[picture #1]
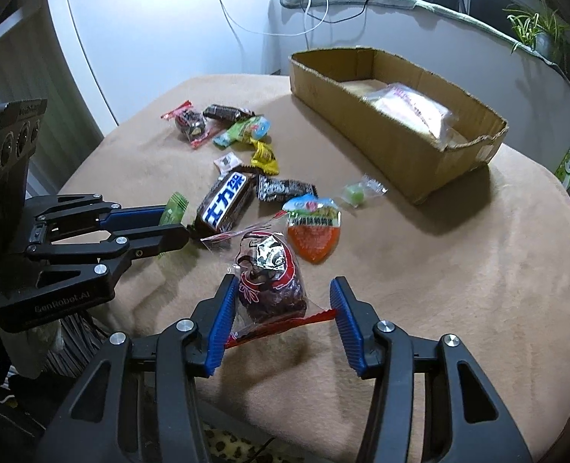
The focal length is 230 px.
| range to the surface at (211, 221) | 6.3 inches |
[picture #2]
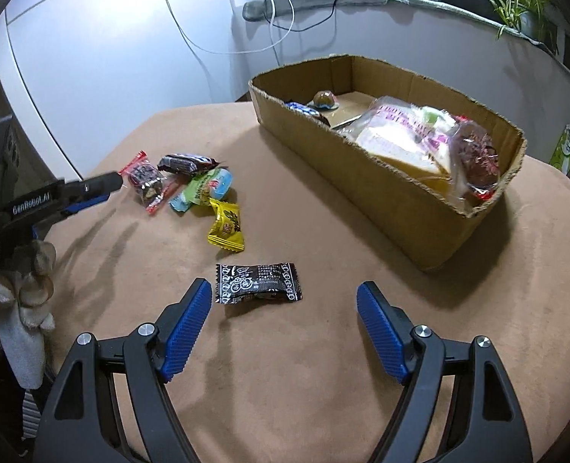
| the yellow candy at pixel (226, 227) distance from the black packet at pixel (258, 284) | 2.0 inches |
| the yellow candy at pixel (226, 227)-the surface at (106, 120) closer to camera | The yellow candy at pixel (226, 227) |
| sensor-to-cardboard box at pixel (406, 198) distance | 4.2 inches |
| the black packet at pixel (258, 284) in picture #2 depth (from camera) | 5.4 inches |
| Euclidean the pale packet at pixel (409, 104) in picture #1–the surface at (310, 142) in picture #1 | 4.7 inches |
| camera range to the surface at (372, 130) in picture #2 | 6.3 inches |
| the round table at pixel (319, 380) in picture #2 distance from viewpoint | 4.3 inches |
